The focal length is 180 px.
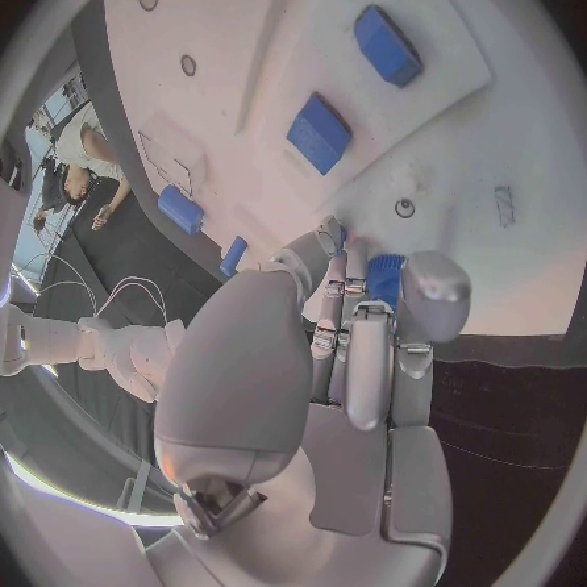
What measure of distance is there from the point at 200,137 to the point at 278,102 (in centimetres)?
8.5

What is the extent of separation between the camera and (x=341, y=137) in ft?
0.203

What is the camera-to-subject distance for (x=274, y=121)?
0.079 meters

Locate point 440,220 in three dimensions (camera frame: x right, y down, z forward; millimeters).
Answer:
(78, -32, 73)

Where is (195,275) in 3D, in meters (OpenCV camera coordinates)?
(-0.682, -0.102, 1.135)

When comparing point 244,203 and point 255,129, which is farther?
point 244,203

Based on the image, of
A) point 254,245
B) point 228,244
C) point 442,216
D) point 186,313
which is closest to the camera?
point 442,216

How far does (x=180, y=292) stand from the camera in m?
1.077

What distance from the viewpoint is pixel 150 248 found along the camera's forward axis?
1.020 m

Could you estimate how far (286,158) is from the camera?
97 mm

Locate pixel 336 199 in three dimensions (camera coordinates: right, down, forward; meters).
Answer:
(0.027, -0.047, 0.104)

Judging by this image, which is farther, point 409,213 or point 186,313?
point 186,313

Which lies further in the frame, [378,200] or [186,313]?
[186,313]

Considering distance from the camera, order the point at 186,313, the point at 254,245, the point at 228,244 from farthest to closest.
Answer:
the point at 186,313 → the point at 228,244 → the point at 254,245

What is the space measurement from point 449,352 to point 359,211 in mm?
202

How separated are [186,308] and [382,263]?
1246mm

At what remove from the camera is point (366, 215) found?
100 millimetres

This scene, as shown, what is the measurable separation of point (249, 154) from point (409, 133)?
101 mm

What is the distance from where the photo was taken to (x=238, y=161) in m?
0.120

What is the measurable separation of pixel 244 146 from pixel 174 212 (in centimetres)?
15.8

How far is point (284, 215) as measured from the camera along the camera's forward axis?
142mm

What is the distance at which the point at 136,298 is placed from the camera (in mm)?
954

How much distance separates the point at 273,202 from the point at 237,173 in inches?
1.43
